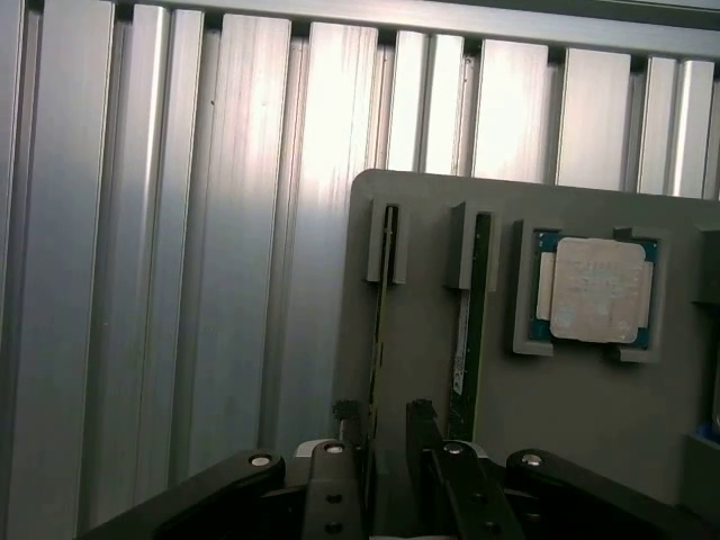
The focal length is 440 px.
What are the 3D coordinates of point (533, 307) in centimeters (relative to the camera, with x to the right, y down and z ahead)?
(7.4, 1.4, 18.8)

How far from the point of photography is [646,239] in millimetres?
188

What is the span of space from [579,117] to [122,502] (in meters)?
0.274

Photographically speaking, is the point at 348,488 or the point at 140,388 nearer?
the point at 348,488

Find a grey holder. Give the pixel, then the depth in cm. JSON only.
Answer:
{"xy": [429, 370], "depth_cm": 19.6}

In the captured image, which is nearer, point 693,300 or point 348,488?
point 348,488

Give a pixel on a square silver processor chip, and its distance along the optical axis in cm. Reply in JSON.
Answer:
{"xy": [596, 288], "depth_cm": 18.5}

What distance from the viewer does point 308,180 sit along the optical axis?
200mm

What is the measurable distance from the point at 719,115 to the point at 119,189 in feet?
0.923

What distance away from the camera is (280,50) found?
0.200 meters

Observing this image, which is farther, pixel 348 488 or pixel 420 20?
pixel 420 20

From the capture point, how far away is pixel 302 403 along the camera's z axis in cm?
19.9

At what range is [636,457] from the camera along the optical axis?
0.199 metres

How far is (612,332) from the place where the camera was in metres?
0.186

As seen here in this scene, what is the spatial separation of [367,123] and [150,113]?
0.321 feet

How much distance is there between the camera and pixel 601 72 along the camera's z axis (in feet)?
0.670

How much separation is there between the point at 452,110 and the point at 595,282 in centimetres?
9.8

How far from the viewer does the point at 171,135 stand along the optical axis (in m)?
0.198

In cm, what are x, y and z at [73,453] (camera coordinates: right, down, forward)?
(-12.8, 8.0, 19.7)
